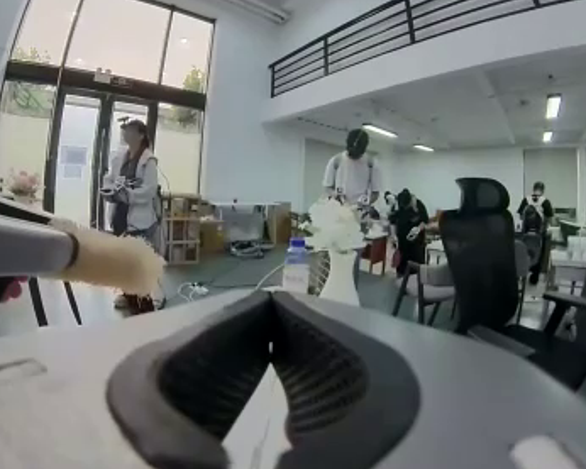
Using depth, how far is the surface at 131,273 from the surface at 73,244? 0.04 m
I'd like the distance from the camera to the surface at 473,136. 4.54 m
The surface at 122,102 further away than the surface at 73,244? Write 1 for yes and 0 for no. 1
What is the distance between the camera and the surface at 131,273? 0.16 m
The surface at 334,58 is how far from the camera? 3.38 m
